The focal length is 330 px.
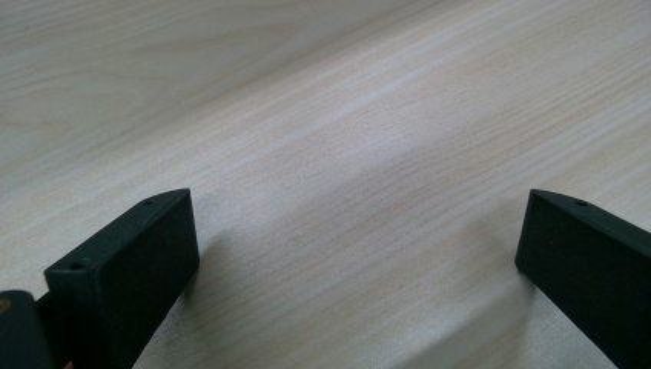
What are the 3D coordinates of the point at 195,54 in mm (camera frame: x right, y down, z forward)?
(-69, -70, 177)

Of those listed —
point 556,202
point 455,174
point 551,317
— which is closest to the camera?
point 556,202

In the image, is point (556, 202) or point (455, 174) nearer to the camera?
point (556, 202)

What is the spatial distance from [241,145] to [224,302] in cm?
6.9

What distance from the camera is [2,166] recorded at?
148 mm

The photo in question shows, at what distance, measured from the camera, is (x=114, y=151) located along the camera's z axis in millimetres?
152

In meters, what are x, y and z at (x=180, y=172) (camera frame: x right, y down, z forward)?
(-0.065, -0.005, 0.148)

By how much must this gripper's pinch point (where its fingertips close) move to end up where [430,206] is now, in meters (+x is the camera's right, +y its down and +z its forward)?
(0.035, 0.002, 0.030)

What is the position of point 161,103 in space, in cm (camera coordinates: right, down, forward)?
(-8.1, -4.0, 16.4)

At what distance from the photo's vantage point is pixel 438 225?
140 millimetres

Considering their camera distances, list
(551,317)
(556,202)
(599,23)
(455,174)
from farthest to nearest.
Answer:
(599,23) → (455,174) → (551,317) → (556,202)

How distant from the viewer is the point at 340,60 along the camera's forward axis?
0.177m

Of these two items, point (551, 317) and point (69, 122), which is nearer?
point (551, 317)

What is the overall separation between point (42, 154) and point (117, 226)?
4.47 inches

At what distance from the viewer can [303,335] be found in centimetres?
12.1

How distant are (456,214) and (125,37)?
0.640ft

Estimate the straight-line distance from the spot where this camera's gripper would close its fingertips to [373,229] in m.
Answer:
0.029

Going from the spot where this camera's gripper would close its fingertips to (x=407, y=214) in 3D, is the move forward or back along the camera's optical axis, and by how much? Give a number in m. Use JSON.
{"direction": "forward", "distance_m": 0.028}

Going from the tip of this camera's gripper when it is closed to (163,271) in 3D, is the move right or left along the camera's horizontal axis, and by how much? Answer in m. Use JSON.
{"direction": "left", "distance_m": 0.050}

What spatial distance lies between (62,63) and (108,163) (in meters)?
0.072

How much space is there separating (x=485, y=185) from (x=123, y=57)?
0.193m

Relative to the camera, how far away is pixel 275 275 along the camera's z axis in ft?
0.427

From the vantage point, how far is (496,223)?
0.140m

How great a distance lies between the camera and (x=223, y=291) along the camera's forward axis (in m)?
0.127

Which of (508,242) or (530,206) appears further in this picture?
(508,242)

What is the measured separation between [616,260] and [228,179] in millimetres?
131

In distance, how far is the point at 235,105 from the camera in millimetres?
164
